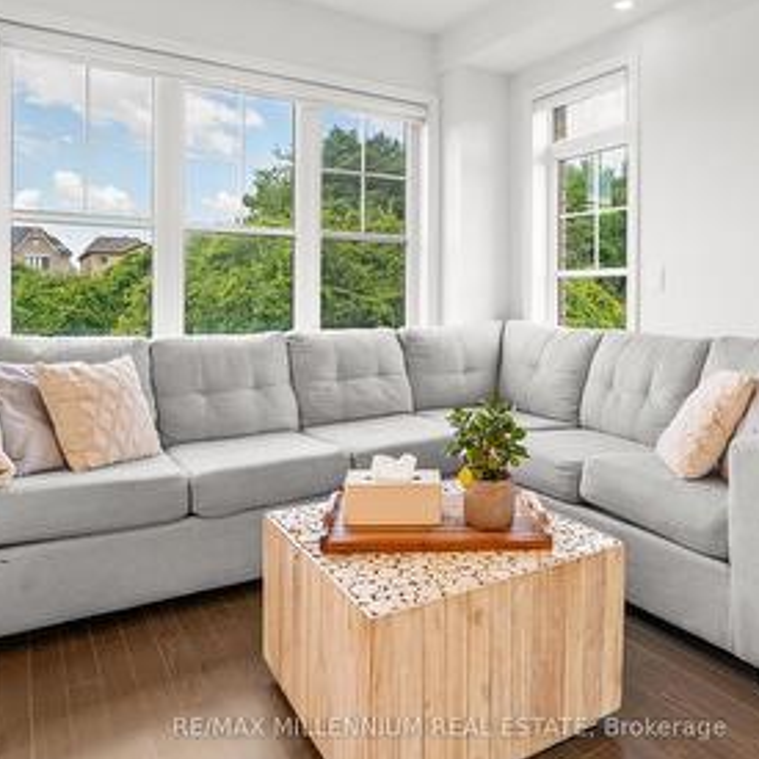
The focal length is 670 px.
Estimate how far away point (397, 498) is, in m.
1.672
